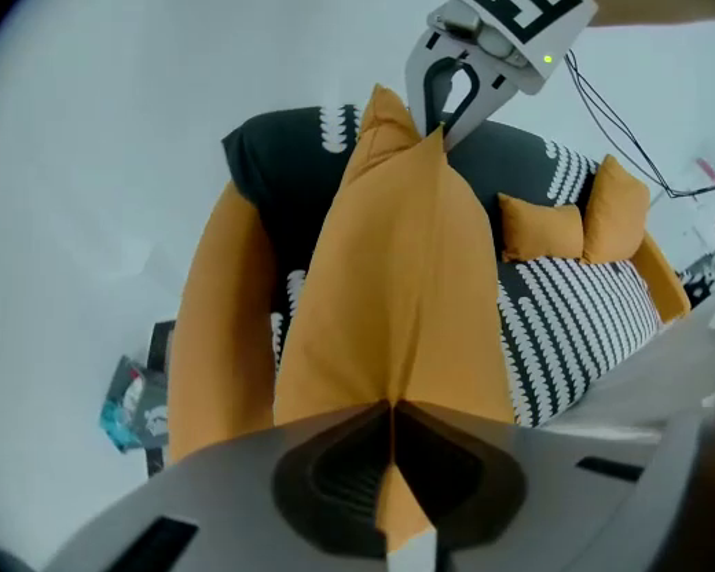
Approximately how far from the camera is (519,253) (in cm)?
47.5

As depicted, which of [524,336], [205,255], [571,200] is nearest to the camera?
[205,255]

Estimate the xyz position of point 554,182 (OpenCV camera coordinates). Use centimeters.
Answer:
(60.9, -34.8, 44.7)

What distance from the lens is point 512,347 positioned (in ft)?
1.186

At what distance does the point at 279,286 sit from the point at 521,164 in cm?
71.6

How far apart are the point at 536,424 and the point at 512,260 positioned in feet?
1.412

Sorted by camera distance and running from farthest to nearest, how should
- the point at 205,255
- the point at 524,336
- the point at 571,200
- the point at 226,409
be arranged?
1. the point at 571,200
2. the point at 524,336
3. the point at 205,255
4. the point at 226,409

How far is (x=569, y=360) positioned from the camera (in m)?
0.331

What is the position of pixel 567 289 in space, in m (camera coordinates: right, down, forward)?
(0.620, 0.001, 0.435)

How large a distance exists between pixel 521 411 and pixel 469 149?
60.8cm

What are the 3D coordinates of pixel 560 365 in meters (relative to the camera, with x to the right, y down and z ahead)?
(0.472, 0.185, 0.330)

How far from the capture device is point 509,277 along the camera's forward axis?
1.508 feet

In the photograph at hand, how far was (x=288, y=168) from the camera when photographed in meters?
0.413

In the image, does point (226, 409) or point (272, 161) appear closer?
point (226, 409)

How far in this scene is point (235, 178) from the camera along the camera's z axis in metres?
0.394

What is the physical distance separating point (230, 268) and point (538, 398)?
642mm

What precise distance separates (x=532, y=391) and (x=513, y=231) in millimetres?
406

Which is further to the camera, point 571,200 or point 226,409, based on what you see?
point 571,200

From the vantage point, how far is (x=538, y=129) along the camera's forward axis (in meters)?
0.386

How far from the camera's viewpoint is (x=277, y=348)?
38.8 centimetres

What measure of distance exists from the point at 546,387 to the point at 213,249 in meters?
0.708

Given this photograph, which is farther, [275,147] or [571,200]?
[571,200]

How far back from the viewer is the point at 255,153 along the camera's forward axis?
0.384 m
